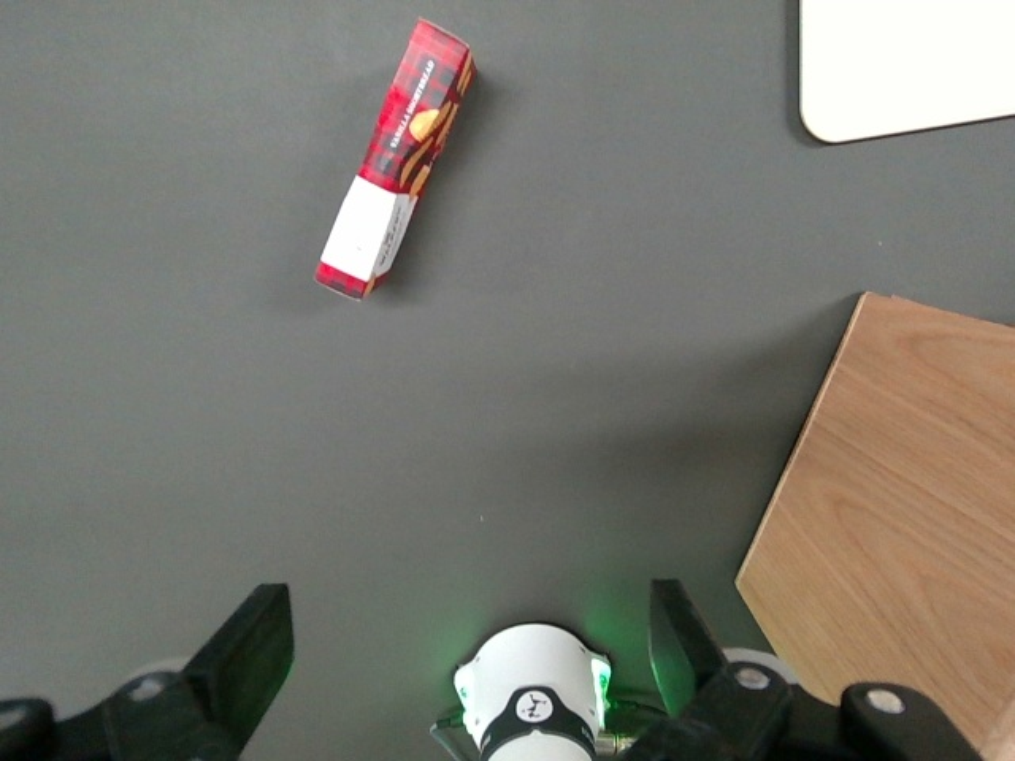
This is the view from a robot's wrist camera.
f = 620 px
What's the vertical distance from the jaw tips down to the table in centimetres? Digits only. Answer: 46.0
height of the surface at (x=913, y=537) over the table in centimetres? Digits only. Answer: 19.8
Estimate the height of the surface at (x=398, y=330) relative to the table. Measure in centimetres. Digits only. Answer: 0.0
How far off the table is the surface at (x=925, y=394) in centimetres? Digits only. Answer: 14.0
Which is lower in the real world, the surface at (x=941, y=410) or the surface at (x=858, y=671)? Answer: surface at (x=941, y=410)
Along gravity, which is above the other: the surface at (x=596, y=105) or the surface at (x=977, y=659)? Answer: surface at (x=977, y=659)
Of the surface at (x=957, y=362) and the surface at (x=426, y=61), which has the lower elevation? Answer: surface at (x=426, y=61)
